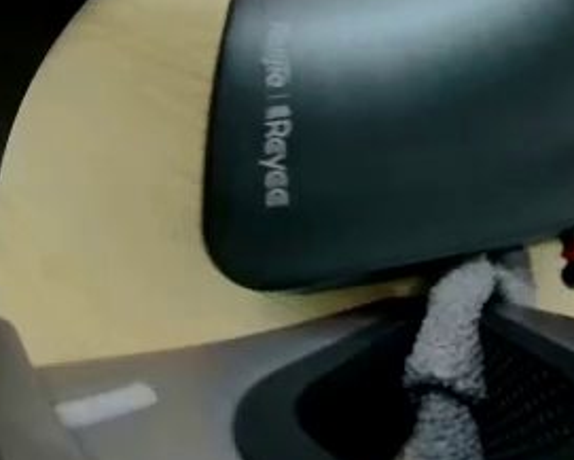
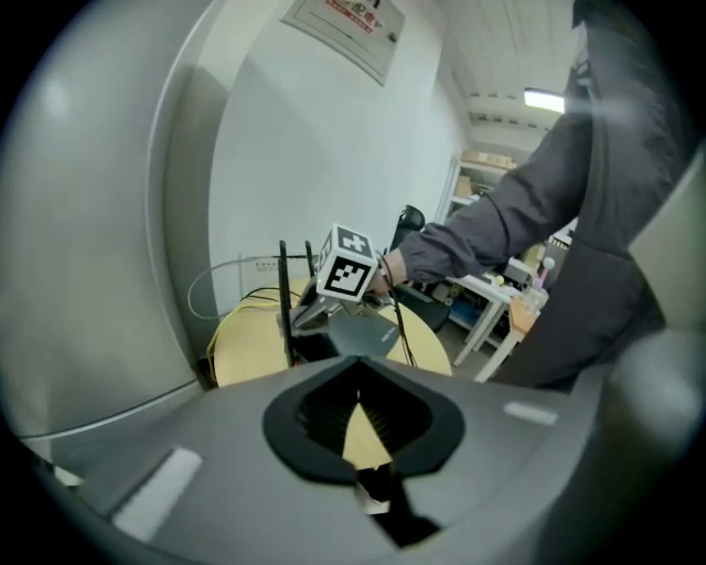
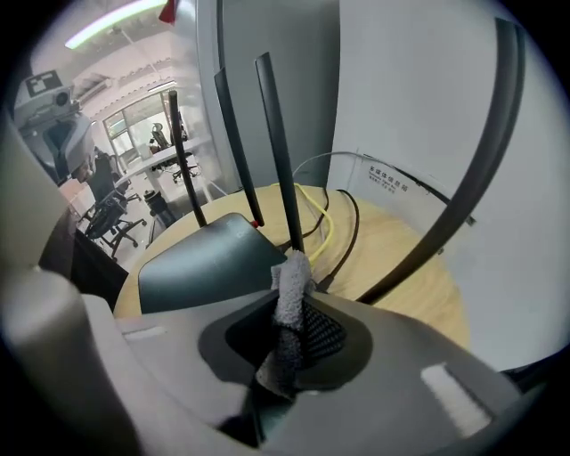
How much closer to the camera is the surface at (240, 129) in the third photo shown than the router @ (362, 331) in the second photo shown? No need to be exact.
0.09 metres
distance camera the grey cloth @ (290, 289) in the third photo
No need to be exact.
0.09 metres
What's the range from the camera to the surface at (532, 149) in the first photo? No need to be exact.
0.07 metres
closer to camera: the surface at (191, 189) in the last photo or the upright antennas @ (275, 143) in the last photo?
The upright antennas @ (275, 143) in the last photo
